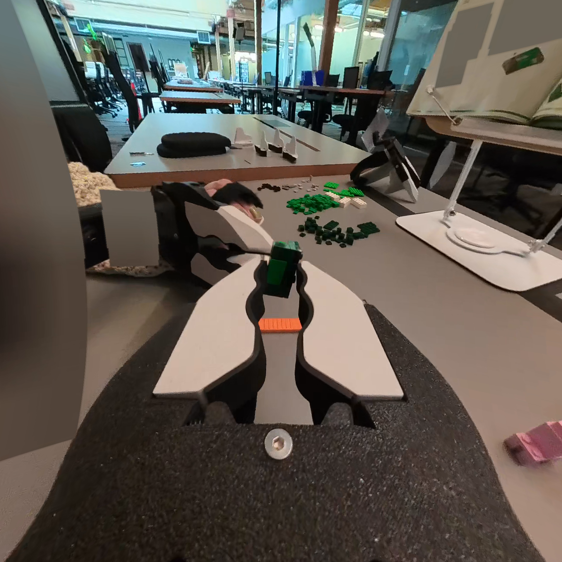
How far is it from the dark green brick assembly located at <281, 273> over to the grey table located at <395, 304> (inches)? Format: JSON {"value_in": 8.1}
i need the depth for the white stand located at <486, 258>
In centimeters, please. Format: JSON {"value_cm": 36.3}
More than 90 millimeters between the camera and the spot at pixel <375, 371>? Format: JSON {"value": false}
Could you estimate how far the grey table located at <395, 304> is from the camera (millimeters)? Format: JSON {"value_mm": 284}
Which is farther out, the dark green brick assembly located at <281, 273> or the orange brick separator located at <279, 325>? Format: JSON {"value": "orange brick separator"}
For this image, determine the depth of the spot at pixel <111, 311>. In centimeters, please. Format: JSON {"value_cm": 25.7}
